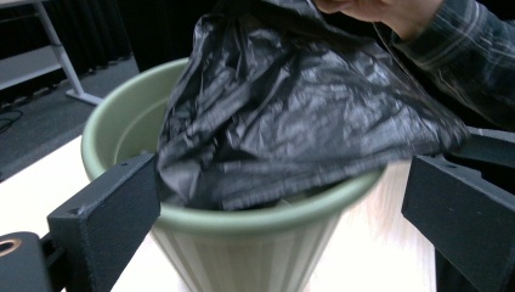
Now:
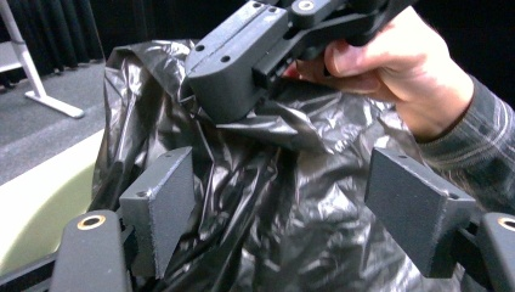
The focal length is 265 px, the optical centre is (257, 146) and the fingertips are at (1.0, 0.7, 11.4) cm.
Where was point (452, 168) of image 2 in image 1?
[439, 66]
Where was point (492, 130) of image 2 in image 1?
[463, 23]
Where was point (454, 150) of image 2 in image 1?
[435, 45]
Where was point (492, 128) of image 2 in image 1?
[462, 21]
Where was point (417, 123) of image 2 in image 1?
[404, 26]
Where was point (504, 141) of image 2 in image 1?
[476, 33]
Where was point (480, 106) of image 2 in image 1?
[450, 2]
